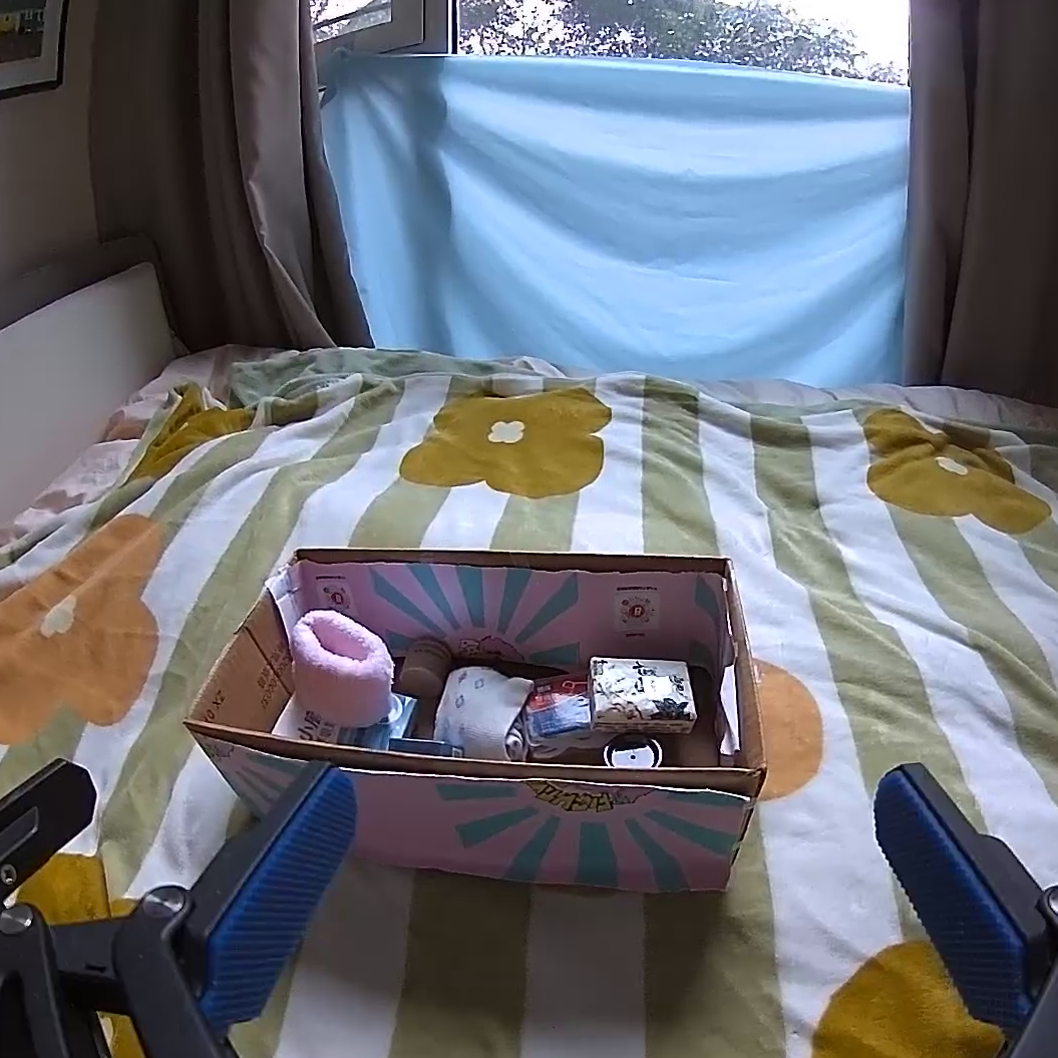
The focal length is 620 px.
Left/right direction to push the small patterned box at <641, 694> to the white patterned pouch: left.
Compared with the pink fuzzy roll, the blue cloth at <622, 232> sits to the right in the photo.
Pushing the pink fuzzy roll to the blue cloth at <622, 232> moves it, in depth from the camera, farther
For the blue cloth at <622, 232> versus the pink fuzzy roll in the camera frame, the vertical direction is up.
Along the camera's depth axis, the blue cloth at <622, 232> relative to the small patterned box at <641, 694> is farther.
